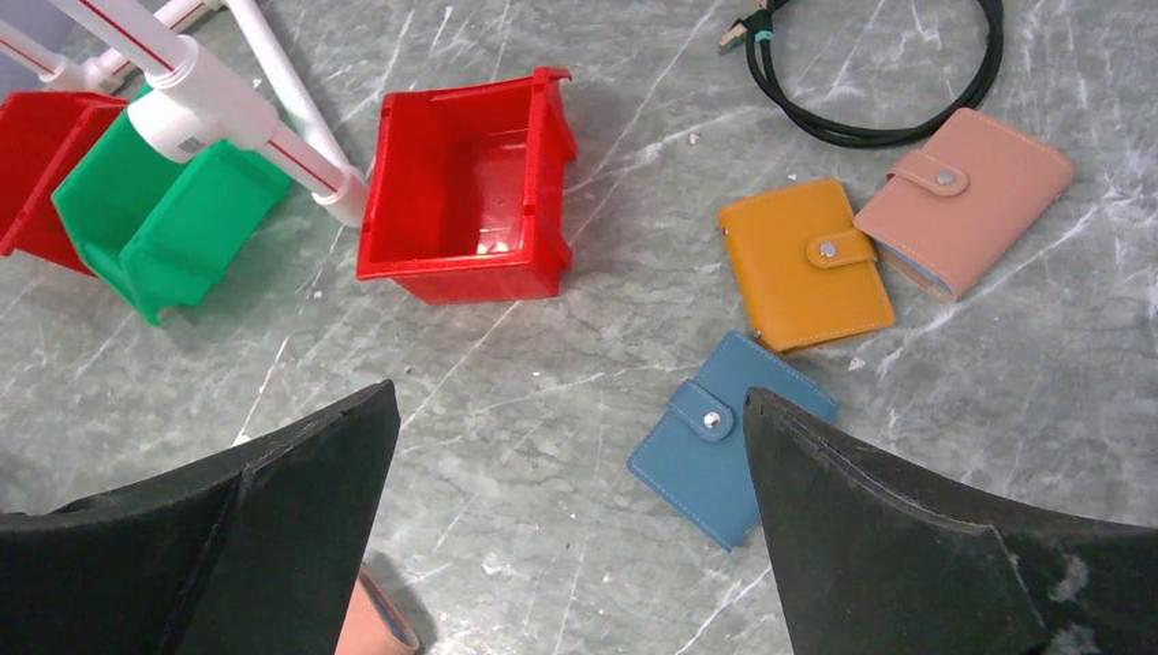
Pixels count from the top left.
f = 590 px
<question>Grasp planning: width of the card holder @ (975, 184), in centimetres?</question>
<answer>~7.8 centimetres.</answer>
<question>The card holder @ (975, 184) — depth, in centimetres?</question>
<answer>~34.8 centimetres.</answer>
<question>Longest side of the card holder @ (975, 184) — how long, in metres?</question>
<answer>~0.110 metres.</answer>
